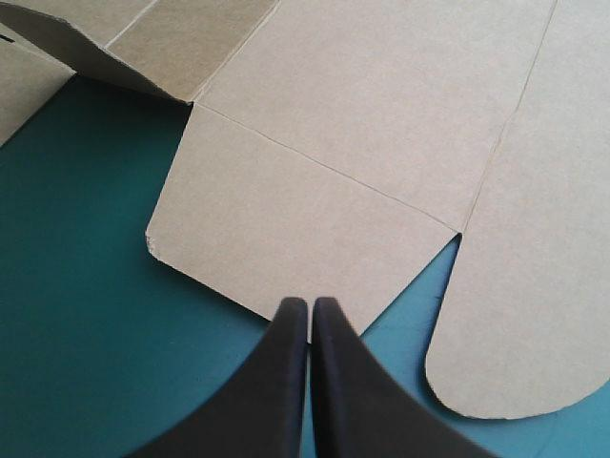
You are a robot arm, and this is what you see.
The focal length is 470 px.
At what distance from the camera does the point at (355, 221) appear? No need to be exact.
Approximately 28 cm.
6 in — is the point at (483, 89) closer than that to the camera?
No.
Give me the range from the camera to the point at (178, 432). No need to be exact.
Approximately 6 cm.
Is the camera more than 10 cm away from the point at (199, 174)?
Yes.
